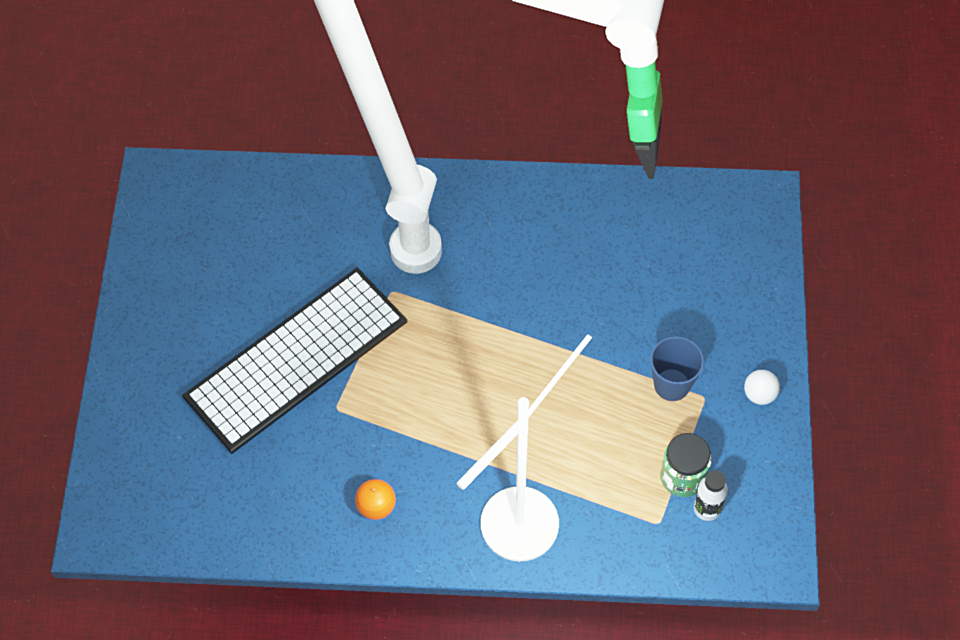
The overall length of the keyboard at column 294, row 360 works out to 0.36m.
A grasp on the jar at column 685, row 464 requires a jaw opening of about 0.07m.
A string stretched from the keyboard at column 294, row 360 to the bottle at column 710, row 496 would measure 0.70m.
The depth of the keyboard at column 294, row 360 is 2.75m.
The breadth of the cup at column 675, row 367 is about 0.08m.
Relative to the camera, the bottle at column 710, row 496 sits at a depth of 2.55m.
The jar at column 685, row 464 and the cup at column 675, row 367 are 0.22m apart.
